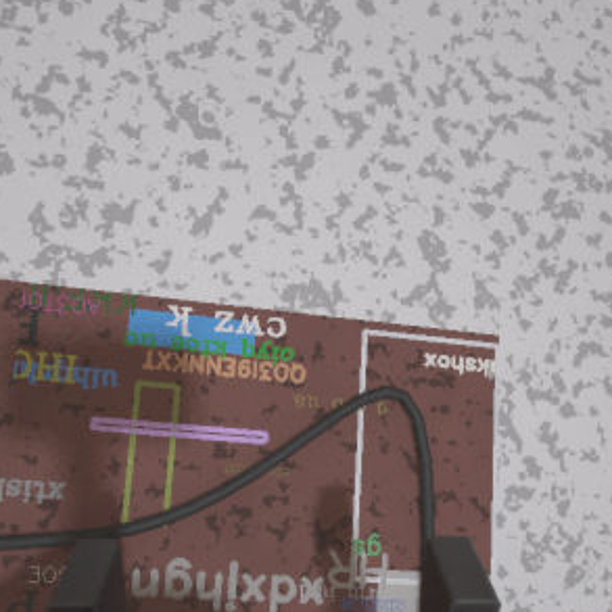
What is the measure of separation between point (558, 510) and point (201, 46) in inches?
8.31

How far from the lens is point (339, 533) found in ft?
0.677

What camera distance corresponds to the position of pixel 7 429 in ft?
0.638

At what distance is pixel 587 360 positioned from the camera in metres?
0.244

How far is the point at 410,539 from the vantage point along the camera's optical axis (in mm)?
211

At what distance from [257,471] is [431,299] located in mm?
90

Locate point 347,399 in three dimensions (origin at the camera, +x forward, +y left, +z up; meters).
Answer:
(0.220, -0.014, -0.033)

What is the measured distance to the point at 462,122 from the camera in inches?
10.27

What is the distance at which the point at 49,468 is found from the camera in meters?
0.194

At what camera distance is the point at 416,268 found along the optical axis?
240mm

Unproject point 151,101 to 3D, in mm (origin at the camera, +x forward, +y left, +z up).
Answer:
(237, 55, 71)

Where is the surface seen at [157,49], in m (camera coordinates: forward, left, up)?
(0.243, 0.054, 0.090)

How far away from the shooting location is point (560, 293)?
249 millimetres

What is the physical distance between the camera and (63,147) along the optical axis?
22.5 centimetres
